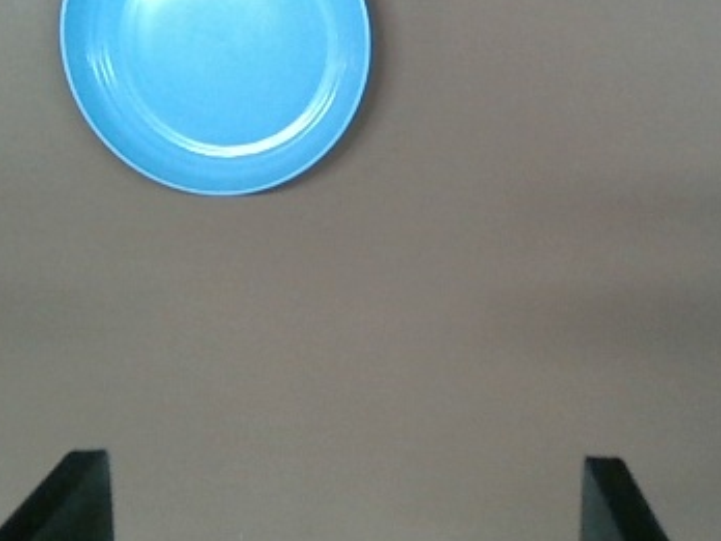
Work out whether the blue plate at column 216, row 34 or pixel column 94, row 459 is the more distant one. Answer in JSON.
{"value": "blue plate at column 216, row 34"}
Judge whether pixel column 127, row 515 lies more than 1300 millimeters away from the camera. Answer in JSON.
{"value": false}
Is it the case that pixel column 90, row 519 is closer to the camera than pixel column 65, row 355? Answer in JSON.
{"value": true}
In this picture, how far from the camera is pixel column 195, row 450? In millimetres, please. A rough figure will do. Answer in JSON.
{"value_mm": 619}
